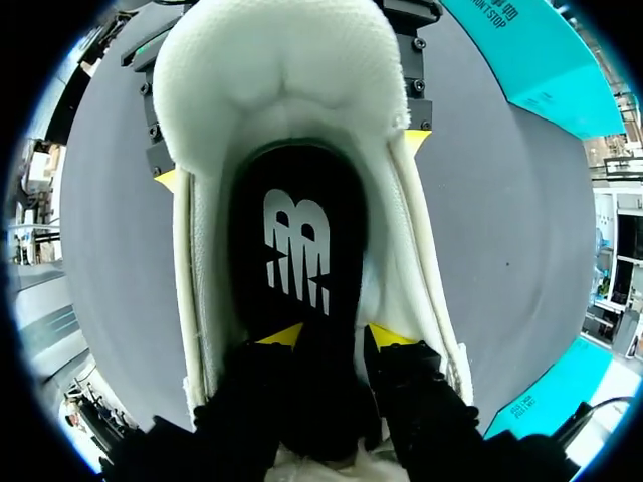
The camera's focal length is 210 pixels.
the spot at pixel (474, 244) depth from viewpoint - 14 centimetres
sensor-to-spot at pixel (506, 185) distance - 14 centimetres
the spot at pixel (488, 126) range from camera - 13 centimetres
the spot at pixel (514, 212) to the spot at pixel (407, 165) straight line - 16 centimetres
